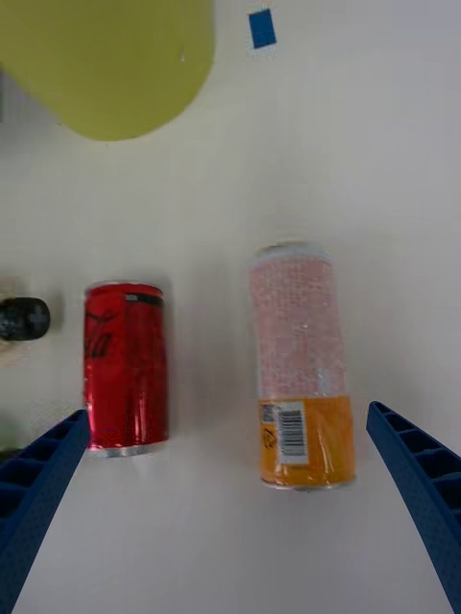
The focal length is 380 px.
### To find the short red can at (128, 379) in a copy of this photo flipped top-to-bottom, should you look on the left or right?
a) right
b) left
b

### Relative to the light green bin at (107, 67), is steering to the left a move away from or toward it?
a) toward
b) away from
a

